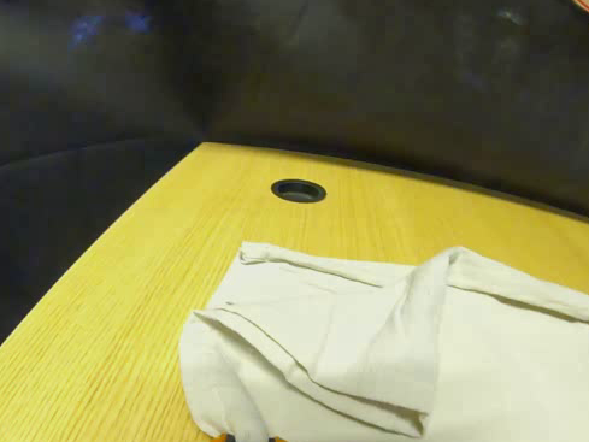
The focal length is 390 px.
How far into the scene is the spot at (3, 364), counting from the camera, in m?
0.141
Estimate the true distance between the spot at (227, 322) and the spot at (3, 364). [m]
0.123
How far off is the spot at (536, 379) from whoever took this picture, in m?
0.167
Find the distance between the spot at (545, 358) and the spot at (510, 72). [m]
0.361
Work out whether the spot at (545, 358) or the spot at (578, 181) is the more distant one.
spot at (578, 181)
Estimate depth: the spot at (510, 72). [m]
0.372
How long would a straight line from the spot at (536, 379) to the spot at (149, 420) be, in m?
0.202
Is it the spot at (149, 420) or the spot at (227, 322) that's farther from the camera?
spot at (227, 322)
